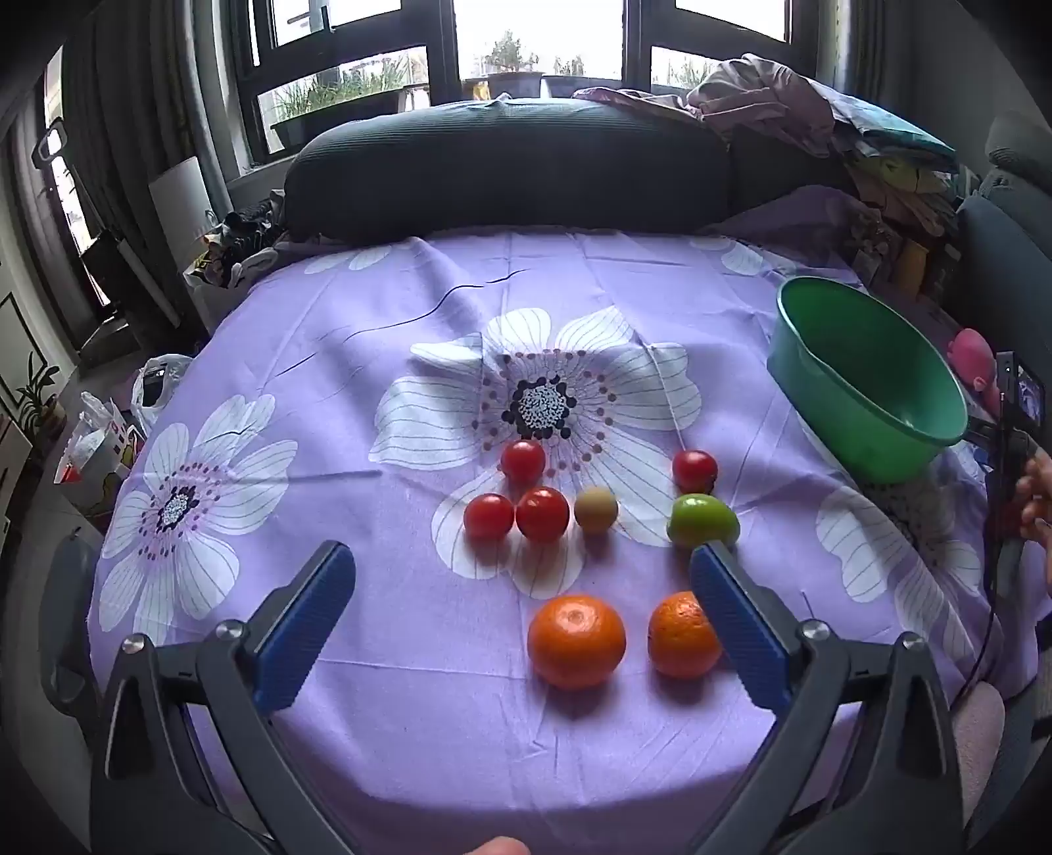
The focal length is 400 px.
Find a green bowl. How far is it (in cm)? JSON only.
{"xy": [856, 369], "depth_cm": 30.2}
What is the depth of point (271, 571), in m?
0.194
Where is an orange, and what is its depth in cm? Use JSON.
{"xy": [575, 642], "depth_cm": 15.0}
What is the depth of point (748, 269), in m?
0.440
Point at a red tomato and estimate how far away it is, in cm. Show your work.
Position in the image: (542, 515)
Endpoints: (536, 540), (548, 487)
Apparent size = √((548 − 536)² + (540 − 487)²) = 54 px
Real size ≈ 2.9 cm
Distance = focal length × real size / apparent size = 400 × 2.9 / 54 = 21.5 cm
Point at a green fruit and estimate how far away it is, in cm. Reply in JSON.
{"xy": [699, 517], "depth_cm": 19.9}
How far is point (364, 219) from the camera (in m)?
0.540
